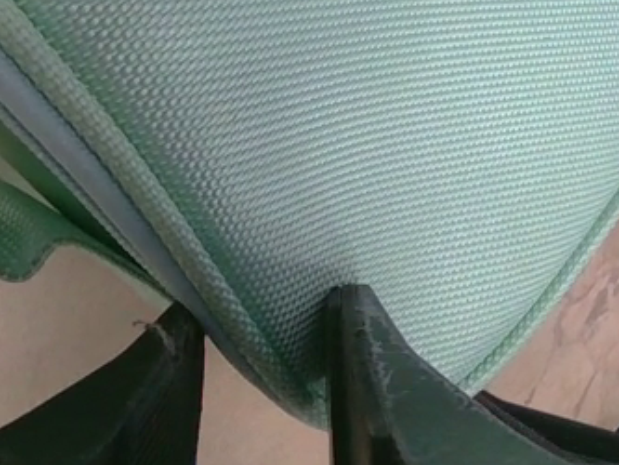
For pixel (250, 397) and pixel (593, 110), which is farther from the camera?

pixel (250, 397)

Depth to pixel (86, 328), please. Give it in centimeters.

21.9

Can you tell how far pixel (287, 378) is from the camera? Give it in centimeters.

13.8

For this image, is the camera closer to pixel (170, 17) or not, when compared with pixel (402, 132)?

Yes.

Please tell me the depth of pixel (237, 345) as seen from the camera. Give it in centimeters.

13.3

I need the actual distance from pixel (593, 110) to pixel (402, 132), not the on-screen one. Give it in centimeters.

5.6

